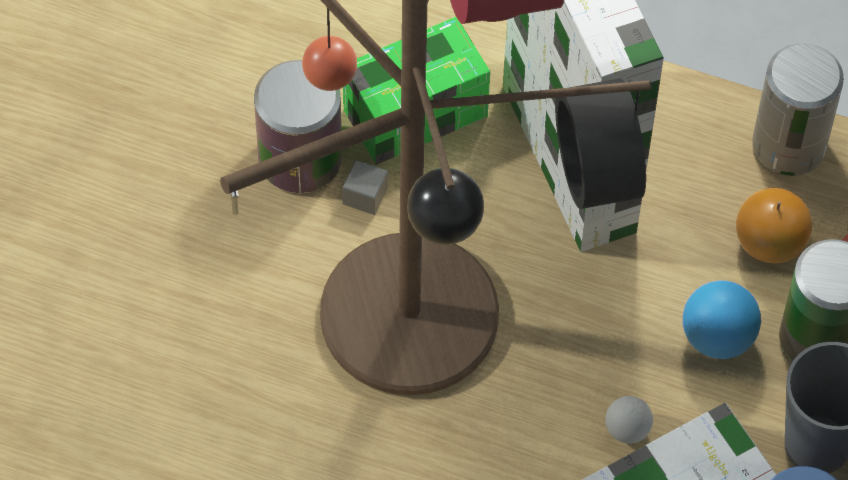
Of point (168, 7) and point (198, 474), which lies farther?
point (168, 7)

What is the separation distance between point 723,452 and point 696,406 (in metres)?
0.07

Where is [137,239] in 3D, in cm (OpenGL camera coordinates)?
(-25.0, 0.0, -260.1)

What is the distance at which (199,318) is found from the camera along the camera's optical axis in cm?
256.5

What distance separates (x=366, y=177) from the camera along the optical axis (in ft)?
8.53

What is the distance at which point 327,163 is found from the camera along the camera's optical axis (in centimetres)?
259.4

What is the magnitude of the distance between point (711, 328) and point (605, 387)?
107 mm

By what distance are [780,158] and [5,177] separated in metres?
0.68

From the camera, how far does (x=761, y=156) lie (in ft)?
8.64

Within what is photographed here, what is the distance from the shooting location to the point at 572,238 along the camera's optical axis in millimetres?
2607

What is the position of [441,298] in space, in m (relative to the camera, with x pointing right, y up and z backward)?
(0.015, -0.050, -2.561)

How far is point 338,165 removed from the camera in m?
2.62

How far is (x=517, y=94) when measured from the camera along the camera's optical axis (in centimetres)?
223.7

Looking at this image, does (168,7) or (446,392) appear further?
(168,7)

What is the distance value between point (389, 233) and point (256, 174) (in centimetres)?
41.5

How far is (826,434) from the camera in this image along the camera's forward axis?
7.902 feet

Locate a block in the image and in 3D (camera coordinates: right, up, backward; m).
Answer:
(365, 187), at (-0.051, 0.046, -2.594)
